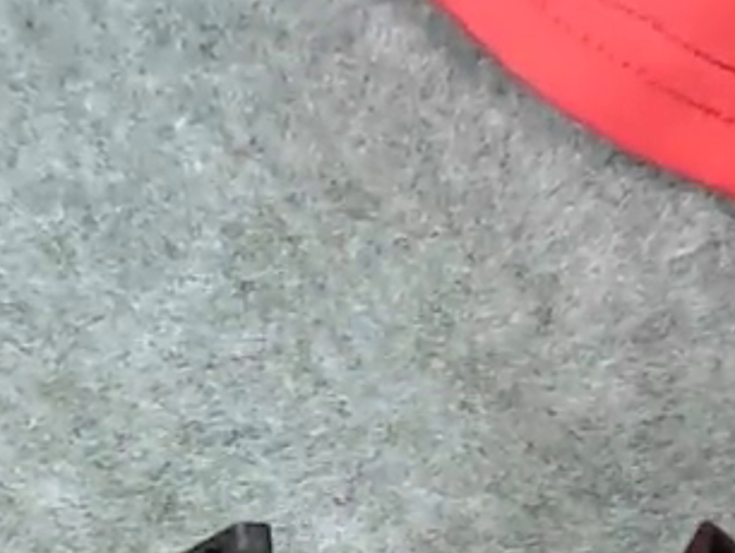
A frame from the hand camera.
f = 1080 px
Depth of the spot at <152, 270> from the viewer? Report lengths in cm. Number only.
19.4
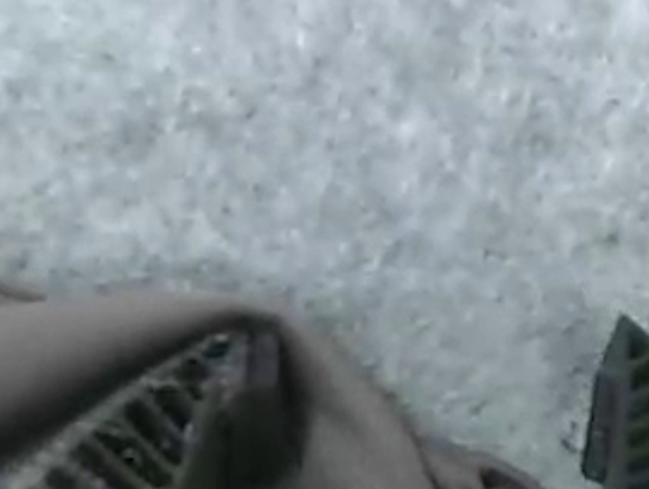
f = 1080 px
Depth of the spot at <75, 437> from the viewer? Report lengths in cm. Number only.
11.2
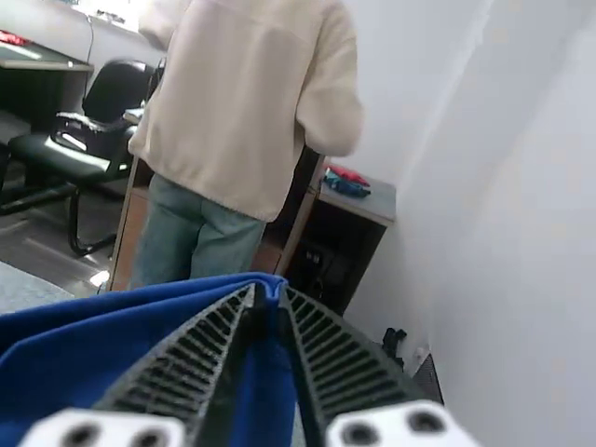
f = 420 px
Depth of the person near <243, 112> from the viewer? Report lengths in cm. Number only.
97.7
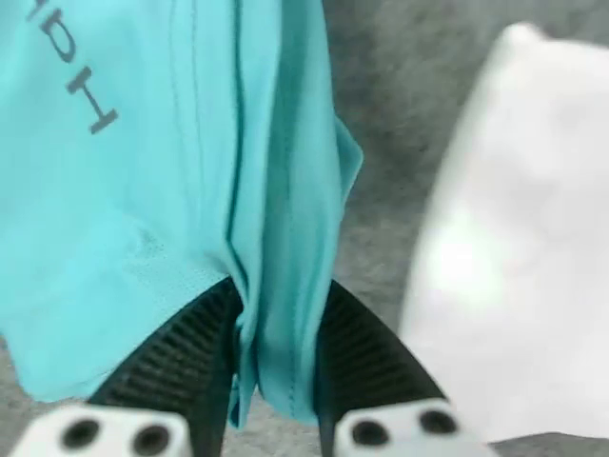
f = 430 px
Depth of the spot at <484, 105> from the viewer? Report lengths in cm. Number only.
14.6
